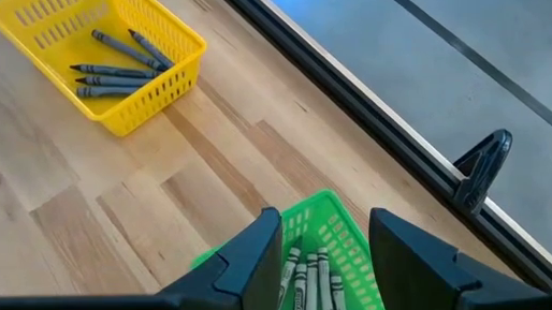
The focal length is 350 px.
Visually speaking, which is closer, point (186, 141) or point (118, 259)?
point (118, 259)

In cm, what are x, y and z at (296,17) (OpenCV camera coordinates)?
(9.9, -63.3, 161.7)

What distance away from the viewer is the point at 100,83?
0.338 meters

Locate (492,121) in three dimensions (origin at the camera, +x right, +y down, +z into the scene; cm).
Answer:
(93.7, -14.4, 144.9)

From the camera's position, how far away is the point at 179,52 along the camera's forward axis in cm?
33.8

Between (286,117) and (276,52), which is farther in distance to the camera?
(276,52)

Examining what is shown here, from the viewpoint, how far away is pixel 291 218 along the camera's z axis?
9.86 inches

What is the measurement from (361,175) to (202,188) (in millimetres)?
146

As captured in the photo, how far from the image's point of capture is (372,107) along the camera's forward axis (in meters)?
0.346

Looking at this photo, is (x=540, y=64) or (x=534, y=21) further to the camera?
(x=534, y=21)

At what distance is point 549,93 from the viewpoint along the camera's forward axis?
5.096 feet

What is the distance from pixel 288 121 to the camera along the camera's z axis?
34.6cm

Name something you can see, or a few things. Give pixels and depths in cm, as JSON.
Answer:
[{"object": "green bin", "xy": [339, 237], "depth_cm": 26.3}]

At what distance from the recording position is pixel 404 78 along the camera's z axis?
151.3 centimetres

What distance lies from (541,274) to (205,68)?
14.43 inches

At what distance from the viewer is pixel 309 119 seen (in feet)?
1.146

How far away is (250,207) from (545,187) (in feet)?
4.951

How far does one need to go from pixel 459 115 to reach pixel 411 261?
1.582 m
